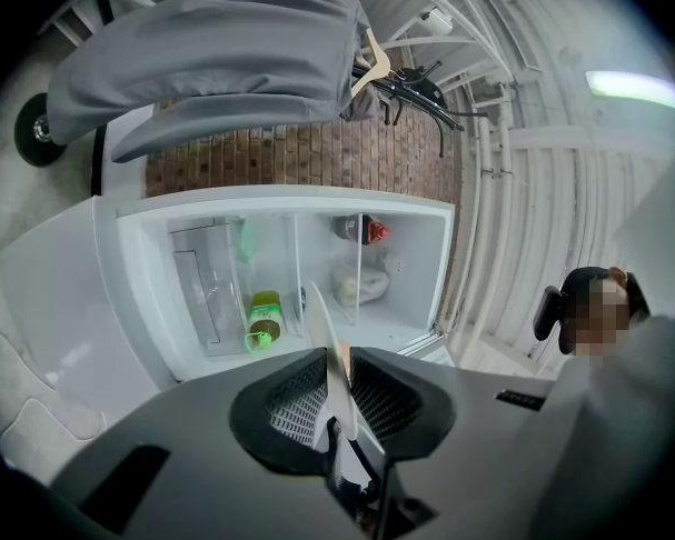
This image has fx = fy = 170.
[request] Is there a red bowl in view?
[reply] No, there is no red bowl in view.
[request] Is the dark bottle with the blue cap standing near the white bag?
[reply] The dark bottle near the white bag has a red cap, not a blue one.
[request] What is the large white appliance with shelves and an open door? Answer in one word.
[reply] Fridge
[request] Does the gap between the lens and the spot near [327, 343] exceed 7cm?
[reply] yes
[request] Farther one, the green-capped bottle near [262, 315] or point [458, 150]?
[reply] point [458, 150]
[request] How much more remote from the camera is the fridge near [286, 281] than the red-capped bottle near [370, 231]? (Unit: cm) Round it.
[reply] approx. 24cm
